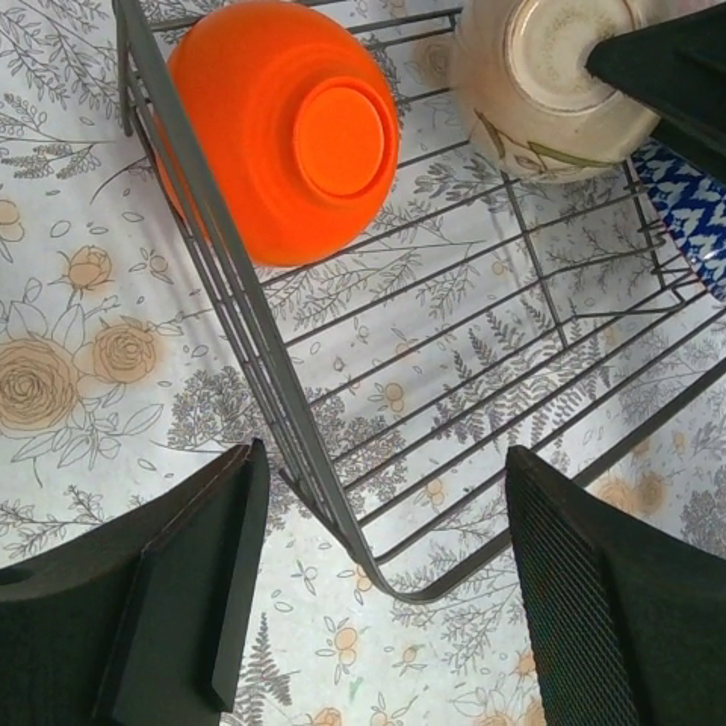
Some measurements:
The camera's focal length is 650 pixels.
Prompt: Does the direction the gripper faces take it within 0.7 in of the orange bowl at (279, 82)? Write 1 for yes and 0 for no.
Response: 0

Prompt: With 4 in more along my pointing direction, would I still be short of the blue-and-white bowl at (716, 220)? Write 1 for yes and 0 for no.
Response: 1

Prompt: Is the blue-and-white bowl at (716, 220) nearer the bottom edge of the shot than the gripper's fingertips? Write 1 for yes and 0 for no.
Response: 0

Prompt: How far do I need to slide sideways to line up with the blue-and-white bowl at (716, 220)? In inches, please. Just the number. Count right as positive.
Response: 7.2

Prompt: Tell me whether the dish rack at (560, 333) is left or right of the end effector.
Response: right

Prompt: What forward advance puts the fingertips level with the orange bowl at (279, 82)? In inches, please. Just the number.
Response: 6.1

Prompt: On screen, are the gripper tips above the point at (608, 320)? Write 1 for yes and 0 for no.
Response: 0

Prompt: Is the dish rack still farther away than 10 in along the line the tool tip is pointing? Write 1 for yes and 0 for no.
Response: 0

